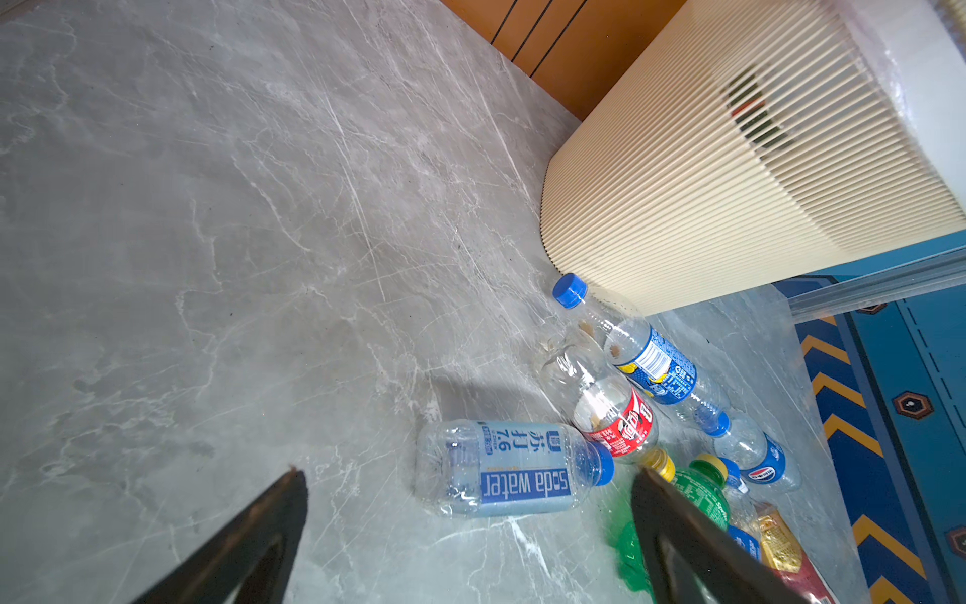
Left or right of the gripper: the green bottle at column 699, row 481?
My answer: right.
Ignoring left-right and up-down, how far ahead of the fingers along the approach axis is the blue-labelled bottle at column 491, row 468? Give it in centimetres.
Looks like 8.2 centimetres.
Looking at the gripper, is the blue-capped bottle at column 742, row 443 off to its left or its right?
Right!
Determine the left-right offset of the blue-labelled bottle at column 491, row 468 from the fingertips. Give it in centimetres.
1.4 centimetres right or so.
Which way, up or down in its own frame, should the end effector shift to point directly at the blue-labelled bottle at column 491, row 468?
It's down in the gripper's frame.
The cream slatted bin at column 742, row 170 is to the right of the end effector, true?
yes
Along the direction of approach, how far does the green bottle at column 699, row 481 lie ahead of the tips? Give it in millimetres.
Estimated 147 millimetres.
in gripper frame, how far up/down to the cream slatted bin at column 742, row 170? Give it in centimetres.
It's 5.5 centimetres up in the gripper's frame.
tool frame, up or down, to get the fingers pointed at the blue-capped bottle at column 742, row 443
Move down.
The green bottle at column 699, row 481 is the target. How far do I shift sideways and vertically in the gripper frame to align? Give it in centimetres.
The gripper should go 21.7 centimetres right and 19.9 centimetres down.
